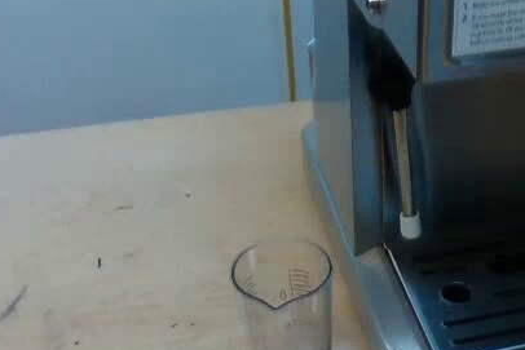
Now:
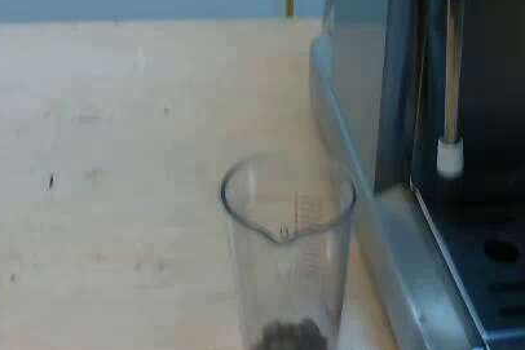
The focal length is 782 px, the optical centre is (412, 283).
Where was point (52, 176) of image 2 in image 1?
[99, 258]
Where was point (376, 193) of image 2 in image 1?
[357, 254]
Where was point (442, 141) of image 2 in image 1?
[403, 215]
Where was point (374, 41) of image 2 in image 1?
[344, 138]
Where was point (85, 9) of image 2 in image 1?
[110, 97]
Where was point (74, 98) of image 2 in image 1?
[111, 190]
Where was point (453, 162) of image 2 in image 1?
[412, 230]
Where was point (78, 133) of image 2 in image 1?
[117, 220]
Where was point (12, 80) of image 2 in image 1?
[59, 179]
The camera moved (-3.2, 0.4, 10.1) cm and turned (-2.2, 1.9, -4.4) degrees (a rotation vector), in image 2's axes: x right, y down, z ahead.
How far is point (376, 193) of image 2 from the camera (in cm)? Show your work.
In image 1: (357, 254)
Lens distortion: small
Corrected for the turn = (357, 254) rotated by (2.2, -1.9, 4.4) degrees = (334, 219)
Disparity in x = 334 - 376 = -42 px
Pixels from centre = 334 - 412 = -78 px
Depth = (focal length × move right - pixels from centre × move ahead) / disparity = (782 × (-3.2) - (-78) × 10.1) / (-42) = (-2502.4 - (-787.8)) / (-42) = -1714.6 / (-42) = 40.8 cm
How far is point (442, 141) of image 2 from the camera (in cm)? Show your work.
In image 1: (403, 215)
Lens distortion: small
Corrected for the turn = (403, 215) rotated by (2.2, -1.9, 4.4) degrees = (383, 183)
Disparity in x = 383 - 442 = -59 px
Pixels from centre = 383 - 412 = -29 px
Depth = (focal length × move right - pixels from centre × move ahead) / disparity = (782 × (-3.2) - (-29) × 10.1) / (-59) = (-2502.4 - (-292.9)) / (-59) = -2209.5 / (-59) = 37.4 cm
